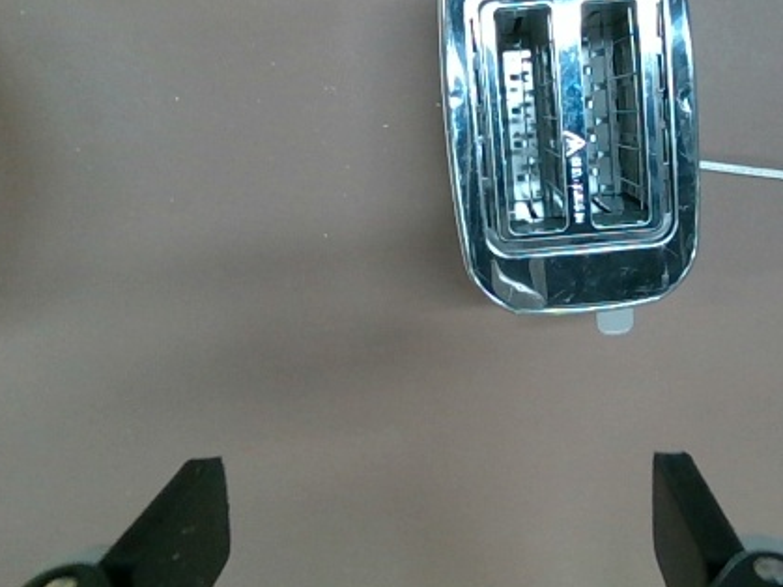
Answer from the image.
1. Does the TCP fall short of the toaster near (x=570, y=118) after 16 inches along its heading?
No
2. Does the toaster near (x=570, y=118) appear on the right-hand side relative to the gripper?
Yes
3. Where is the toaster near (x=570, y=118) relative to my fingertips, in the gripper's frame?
2.5 inches right, 3.1 inches up, 11.6 inches forward
